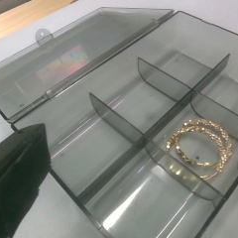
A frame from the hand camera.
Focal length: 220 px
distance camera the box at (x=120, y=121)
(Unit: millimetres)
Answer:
About 164 mm
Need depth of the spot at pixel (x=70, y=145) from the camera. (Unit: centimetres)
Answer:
About 17.7 cm
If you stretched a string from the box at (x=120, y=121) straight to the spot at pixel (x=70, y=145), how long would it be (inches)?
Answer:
About 1.9 in
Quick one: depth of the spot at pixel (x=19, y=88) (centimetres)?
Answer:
About 21.9 cm
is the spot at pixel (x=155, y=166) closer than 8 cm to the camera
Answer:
No
